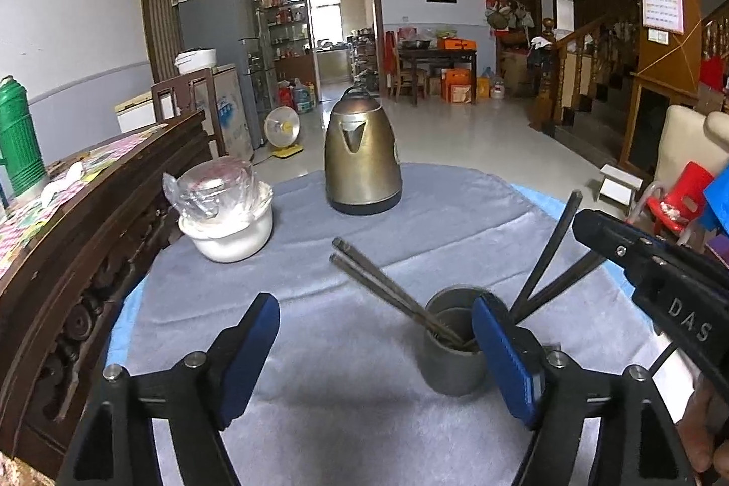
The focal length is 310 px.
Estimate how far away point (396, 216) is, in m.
0.582
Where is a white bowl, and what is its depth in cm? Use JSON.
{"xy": [236, 247], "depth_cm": 47.2}
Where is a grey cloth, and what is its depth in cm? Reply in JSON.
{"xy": [342, 434], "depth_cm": 25.4}
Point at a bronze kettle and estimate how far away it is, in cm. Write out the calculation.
Pixel: (361, 160)
Opposite edges: (357, 88), (365, 214)
Span in the image = sqrt((365 - 357)^2 + (214 - 88)^2) = 126 px
Physical span: about 23.8 cm
Depth = focal length * physical span / span in the image = 310 * 23.8 / 126 = 58.6 cm
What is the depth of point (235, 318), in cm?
39.0
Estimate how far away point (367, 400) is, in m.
0.287
